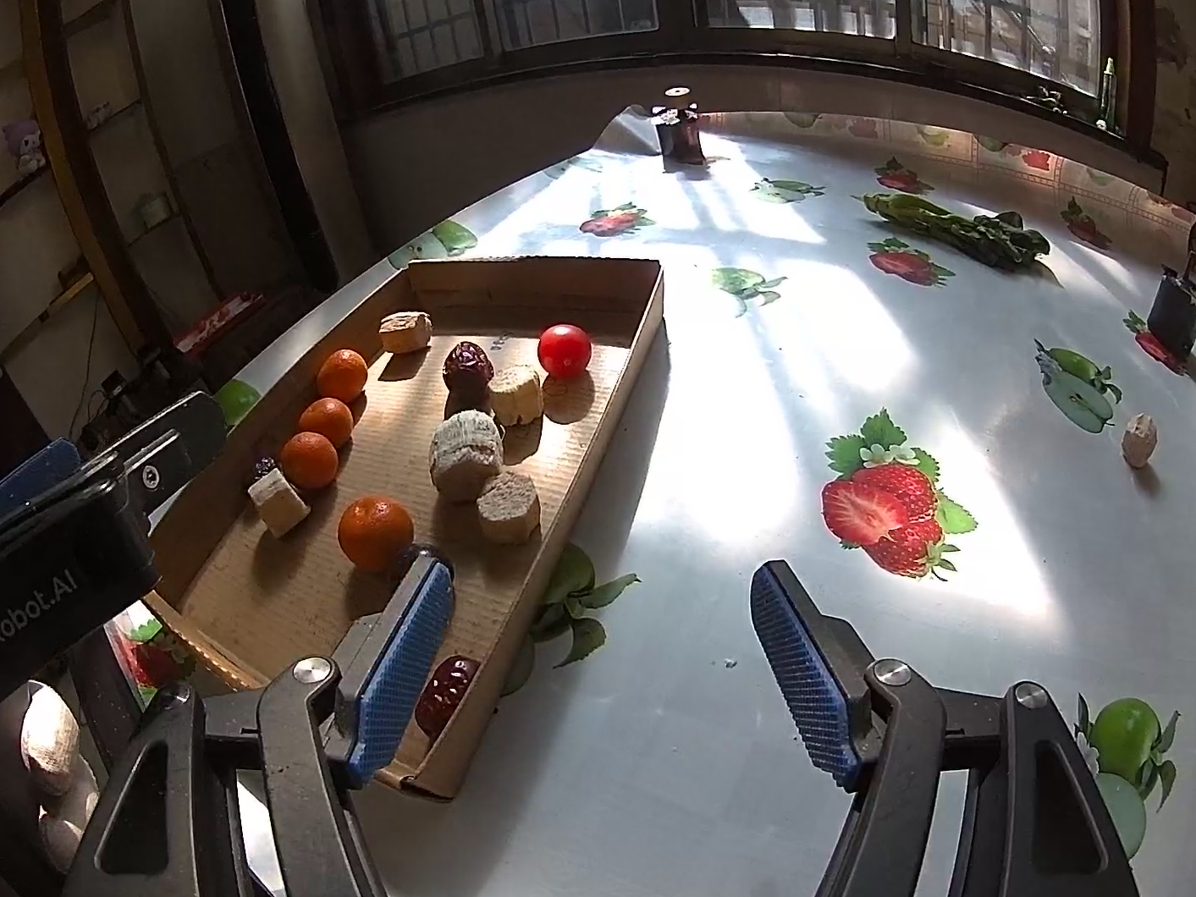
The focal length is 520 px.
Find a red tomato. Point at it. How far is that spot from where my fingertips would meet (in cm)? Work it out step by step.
Where the fingertips would meet: at (603, 571), depth ≈ 12.9 cm
Red tomato: at (562, 350), depth ≈ 27.2 cm
Forward = object depth − fingertip depth = 27.2 − 12.9 = 14.3 cm
Right of the fingertips ≈ -2.0 cm
Down from the fingertips ≈ -7.8 cm
Total distance = √(forward² + right² + down²) = √(14.3² + (-2.0)² + (-7.8)²) = 16.4 cm
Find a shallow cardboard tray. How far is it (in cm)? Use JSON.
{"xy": [256, 602], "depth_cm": 19.9}
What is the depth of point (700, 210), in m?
0.463
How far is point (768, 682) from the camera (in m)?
0.155
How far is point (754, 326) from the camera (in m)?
0.307
